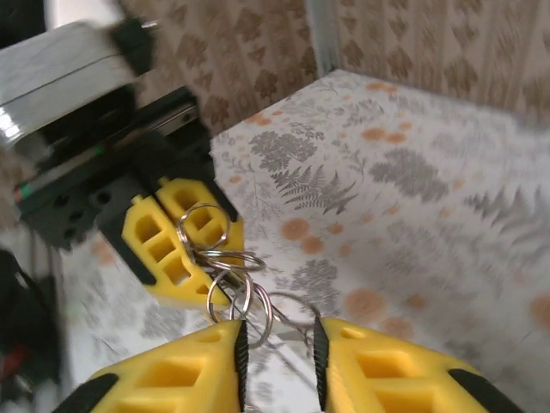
Less than 1.2 m from the camera: is that where the spot at (x=170, y=23) is?
Answer:
Yes.
Report the depth value at the spot at (x=149, y=15). (Unit: m) Number only.
Answer:
0.628
please estimate depth for the spot at (x=365, y=250)
(Unit: m) Number only.
Answer:
0.408
Could you estimate how far the spot at (x=418, y=19) is from the camera? (Unit: m) Number only.
Answer:
0.611
How far is it from the spot at (x=418, y=19) over to the spot at (x=170, y=23)? (Unit: m) Number only.
Answer:
0.473
Which is more close to camera, the spot at (x=425, y=135) or the spot at (x=383, y=307)?
Answer:
spot at (x=383, y=307)
From this vantage point, how far off is the spot at (x=159, y=129)? (Unit: m) Number only.
Answer:
0.171
